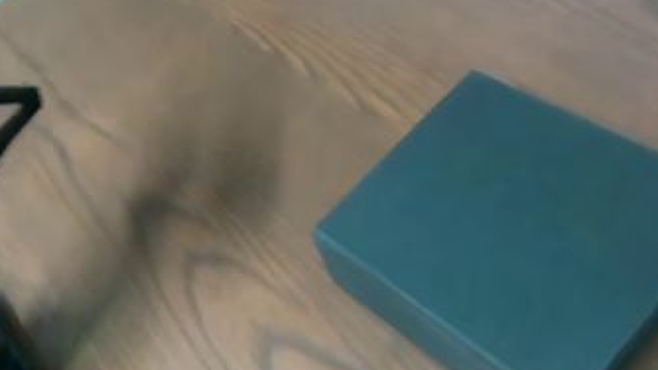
- additional distance point (158, 16) beyond point (134, 239): 19cm
- additional distance point (4, 276) beyond point (261, 317): 9cm
- additional distance point (225, 30) beyond point (308, 239): 19cm
